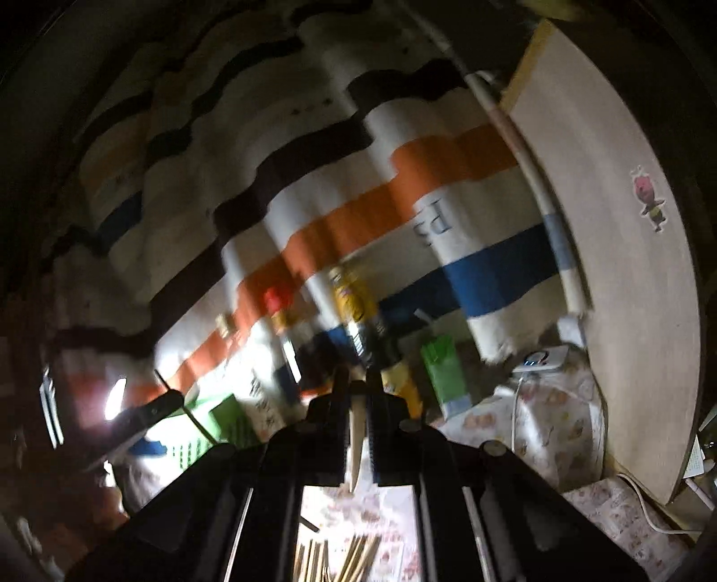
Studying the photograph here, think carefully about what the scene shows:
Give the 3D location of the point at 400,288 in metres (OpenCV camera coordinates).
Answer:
(0.061, -0.019, 0.379)

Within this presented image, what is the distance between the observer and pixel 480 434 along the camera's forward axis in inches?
12.04

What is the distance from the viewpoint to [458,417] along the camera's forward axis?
12.70 inches

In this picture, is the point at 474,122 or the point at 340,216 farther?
the point at 340,216

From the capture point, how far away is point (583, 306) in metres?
0.238

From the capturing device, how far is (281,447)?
6.8cm

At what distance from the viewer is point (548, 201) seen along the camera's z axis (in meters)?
0.236

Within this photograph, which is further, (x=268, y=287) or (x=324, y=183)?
(x=268, y=287)

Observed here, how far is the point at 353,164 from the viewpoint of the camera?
14.15 inches

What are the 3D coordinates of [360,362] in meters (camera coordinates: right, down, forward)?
(0.006, 0.081, 0.359)

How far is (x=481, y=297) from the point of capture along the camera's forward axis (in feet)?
0.869

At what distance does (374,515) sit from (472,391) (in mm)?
250

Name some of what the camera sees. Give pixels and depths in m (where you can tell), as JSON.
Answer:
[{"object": "wooden panel", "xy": [619, 269]}, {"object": "white charger", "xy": [540, 361], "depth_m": 0.311}]

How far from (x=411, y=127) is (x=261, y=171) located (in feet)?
0.751

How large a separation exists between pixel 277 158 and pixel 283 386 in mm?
347

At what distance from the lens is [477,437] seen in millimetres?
306

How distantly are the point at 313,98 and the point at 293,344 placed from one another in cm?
39.0
